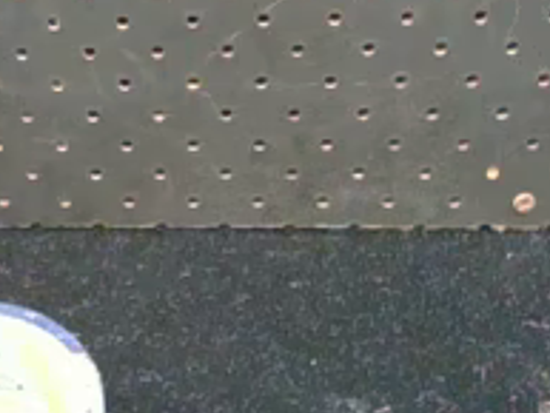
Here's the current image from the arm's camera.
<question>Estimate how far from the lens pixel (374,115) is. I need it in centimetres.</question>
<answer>That's 36.4 cm.</answer>
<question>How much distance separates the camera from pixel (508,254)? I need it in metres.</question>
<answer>I'd estimate 0.383 m.</answer>
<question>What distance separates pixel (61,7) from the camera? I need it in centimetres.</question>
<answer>It's roughly 33.0 cm from the lens.</answer>
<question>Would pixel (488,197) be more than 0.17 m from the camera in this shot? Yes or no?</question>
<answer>Yes.</answer>
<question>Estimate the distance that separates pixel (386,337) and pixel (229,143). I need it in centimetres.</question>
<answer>Looks like 9.2 cm.</answer>
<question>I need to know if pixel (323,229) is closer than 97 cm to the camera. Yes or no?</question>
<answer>Yes.</answer>
